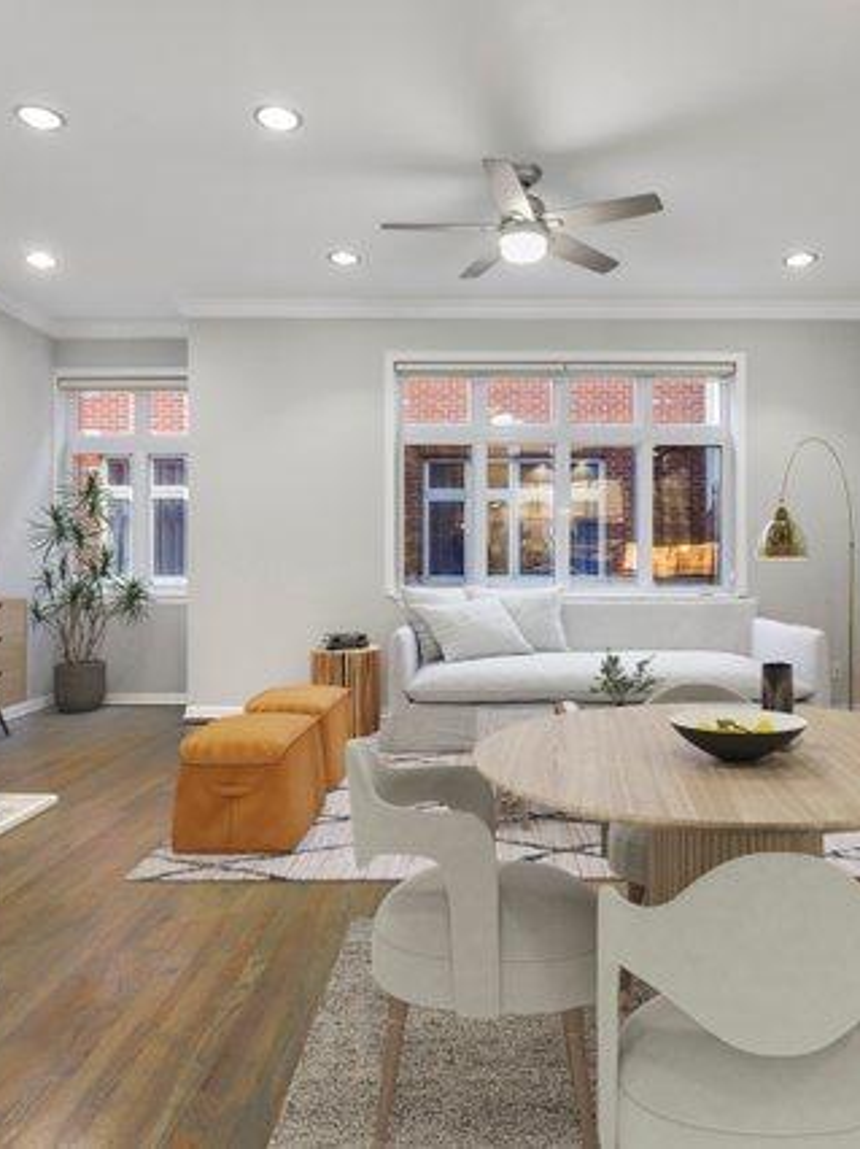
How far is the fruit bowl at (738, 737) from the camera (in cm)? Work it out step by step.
Edge pixels: (670, 725), (807, 725)
Real size: about 27.0 cm
Size in pixels = 807 - 670 = 137 px
Focal length: about 840 px
Depth = focal length * real size / size in pixels = 840 * 27.0 / 137 = 165.5 cm
